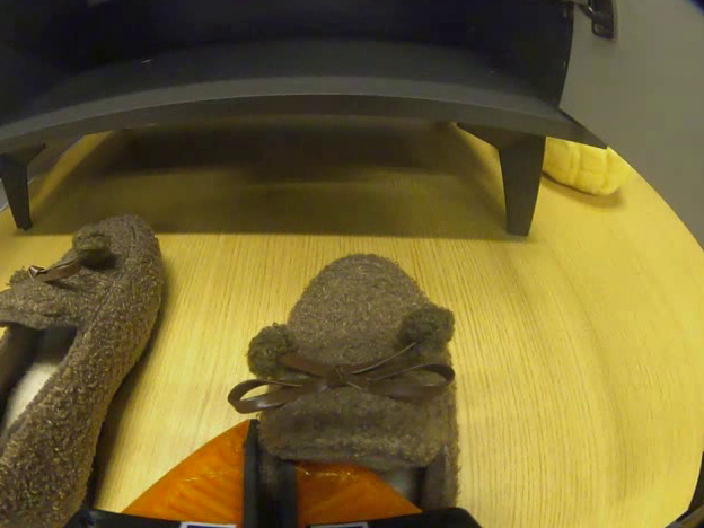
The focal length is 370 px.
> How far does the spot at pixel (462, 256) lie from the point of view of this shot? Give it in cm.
approximately 25.7 cm
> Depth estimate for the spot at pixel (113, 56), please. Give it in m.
approximately 0.334 m
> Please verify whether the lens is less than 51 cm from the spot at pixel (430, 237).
yes
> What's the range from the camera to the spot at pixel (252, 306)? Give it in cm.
approximately 21.2 cm
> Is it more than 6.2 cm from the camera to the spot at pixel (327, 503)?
yes
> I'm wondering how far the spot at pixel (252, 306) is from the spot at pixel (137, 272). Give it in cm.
approximately 7.4 cm
